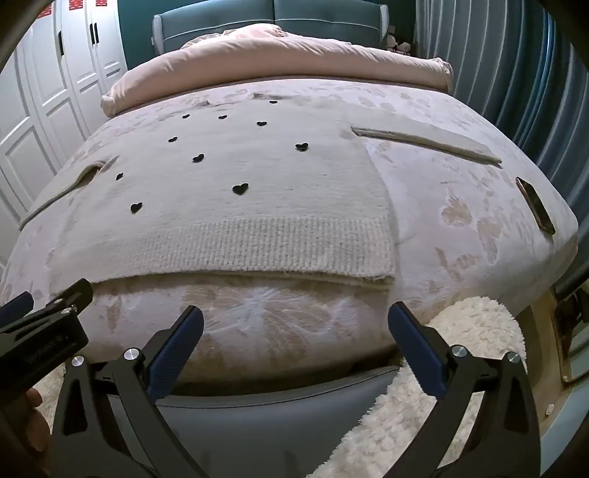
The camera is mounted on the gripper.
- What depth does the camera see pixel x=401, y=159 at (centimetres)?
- It's about 33.8 cm away.
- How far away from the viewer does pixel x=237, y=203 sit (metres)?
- Close to 0.251 m.
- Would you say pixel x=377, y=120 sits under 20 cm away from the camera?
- nope
